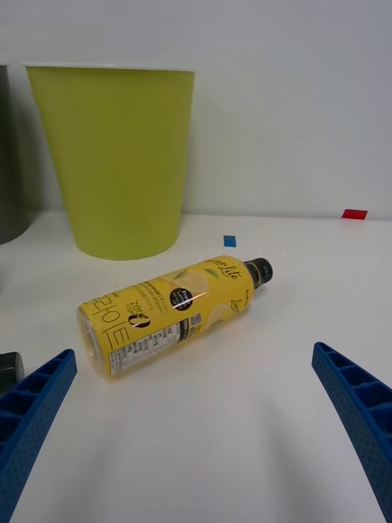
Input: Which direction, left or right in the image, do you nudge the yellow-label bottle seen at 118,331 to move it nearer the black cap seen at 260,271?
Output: right
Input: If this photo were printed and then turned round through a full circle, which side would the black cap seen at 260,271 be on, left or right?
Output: right
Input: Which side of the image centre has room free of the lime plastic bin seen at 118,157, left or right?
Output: right
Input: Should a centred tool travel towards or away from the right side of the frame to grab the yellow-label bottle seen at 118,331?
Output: away from
